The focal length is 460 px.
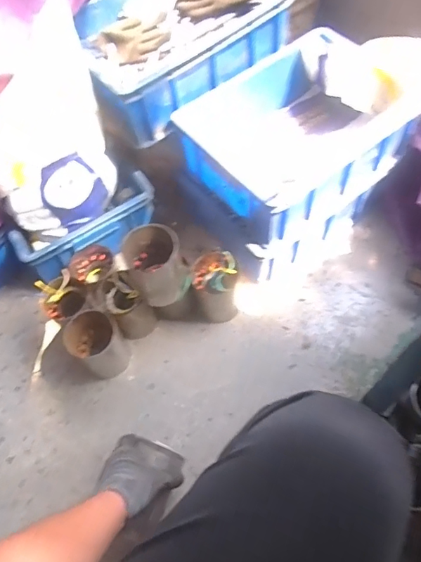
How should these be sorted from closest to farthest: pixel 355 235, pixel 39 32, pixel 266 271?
pixel 39 32, pixel 266 271, pixel 355 235

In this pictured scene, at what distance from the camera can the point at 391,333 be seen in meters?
0.889

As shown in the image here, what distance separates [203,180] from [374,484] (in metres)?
0.644

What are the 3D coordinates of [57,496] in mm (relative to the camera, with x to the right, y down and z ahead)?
(-268, 376, 808)

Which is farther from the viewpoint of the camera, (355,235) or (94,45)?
(355,235)

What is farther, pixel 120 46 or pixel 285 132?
pixel 285 132

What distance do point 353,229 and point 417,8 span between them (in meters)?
0.552

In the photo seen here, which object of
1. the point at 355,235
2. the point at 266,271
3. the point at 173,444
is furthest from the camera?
the point at 355,235

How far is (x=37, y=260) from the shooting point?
888 millimetres

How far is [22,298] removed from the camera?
101.2cm

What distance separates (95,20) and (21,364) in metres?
0.719

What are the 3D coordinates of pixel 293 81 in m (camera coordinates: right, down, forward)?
(0.178, -0.429, 0.970)

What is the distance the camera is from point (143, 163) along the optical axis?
1061mm

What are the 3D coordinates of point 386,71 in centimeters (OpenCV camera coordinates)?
(33.5, -39.7, 85.9)

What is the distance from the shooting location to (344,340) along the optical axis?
90.4 cm

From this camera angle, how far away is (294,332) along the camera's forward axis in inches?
36.27

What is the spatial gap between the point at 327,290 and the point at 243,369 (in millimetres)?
246

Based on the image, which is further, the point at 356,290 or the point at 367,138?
the point at 356,290

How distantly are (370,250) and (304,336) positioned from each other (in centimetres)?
26.1

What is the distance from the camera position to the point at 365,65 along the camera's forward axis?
34.25 inches

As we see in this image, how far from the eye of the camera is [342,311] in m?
0.929

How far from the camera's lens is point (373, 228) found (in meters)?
1.014

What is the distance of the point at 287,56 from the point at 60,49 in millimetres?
446
